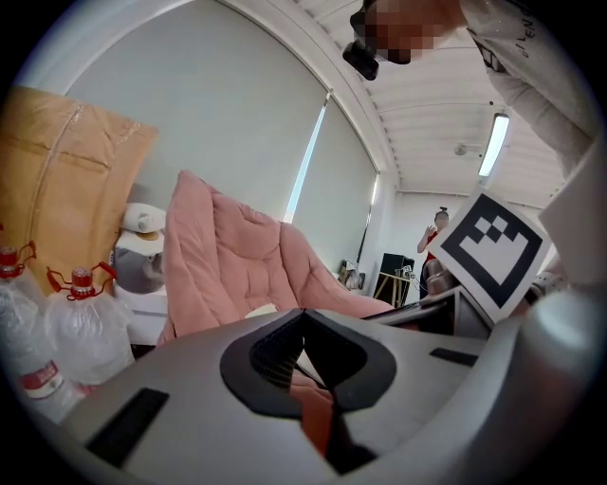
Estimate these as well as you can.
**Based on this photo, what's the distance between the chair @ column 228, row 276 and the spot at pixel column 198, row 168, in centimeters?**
They're about 62.9 cm apart.

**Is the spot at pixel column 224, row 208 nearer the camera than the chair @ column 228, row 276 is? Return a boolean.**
False

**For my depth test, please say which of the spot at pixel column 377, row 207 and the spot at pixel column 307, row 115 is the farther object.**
Farther: the spot at pixel column 377, row 207

